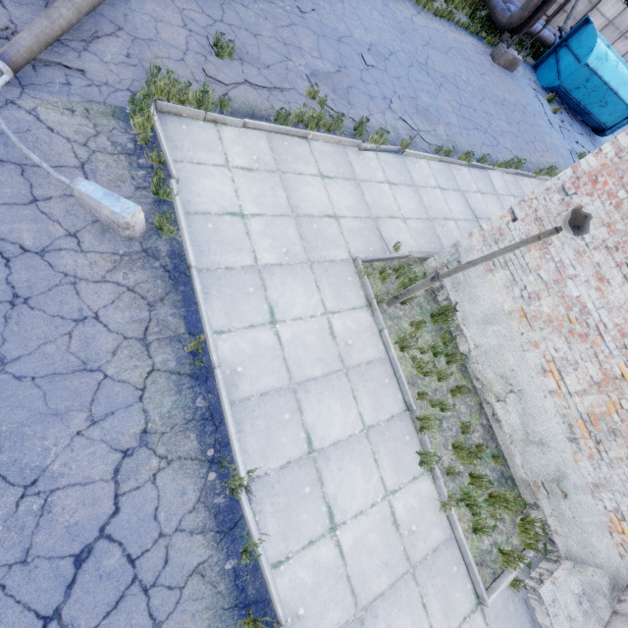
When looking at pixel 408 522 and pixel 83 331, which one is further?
pixel 408 522

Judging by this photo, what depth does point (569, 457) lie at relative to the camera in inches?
209

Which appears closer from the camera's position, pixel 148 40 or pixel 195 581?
pixel 195 581

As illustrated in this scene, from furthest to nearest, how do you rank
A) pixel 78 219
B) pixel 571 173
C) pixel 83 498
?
pixel 571 173 > pixel 78 219 > pixel 83 498

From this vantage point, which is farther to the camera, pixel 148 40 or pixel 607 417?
pixel 148 40

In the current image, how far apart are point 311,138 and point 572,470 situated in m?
8.04

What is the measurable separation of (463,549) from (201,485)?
4251 mm

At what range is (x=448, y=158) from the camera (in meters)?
9.35

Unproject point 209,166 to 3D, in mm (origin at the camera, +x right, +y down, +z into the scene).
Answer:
(-1810, -2557, 5438)

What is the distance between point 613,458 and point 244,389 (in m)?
5.69

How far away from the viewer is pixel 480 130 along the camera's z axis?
1159 centimetres

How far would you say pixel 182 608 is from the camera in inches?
129

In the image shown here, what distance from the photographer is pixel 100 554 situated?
3.15 m

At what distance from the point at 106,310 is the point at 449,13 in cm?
1916

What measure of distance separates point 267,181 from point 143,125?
2105 millimetres

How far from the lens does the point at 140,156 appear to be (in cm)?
490

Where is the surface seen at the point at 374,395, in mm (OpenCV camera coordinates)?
(1024, 1390, 5328)

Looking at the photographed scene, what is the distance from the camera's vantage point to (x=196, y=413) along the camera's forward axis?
400 centimetres

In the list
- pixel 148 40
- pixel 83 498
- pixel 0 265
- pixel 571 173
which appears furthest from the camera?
pixel 148 40

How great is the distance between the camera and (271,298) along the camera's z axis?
16.6 ft

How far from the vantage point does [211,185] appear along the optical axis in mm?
5312

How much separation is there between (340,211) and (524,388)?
16.0 ft

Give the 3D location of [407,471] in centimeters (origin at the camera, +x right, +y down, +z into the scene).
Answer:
(152, 256, 511)
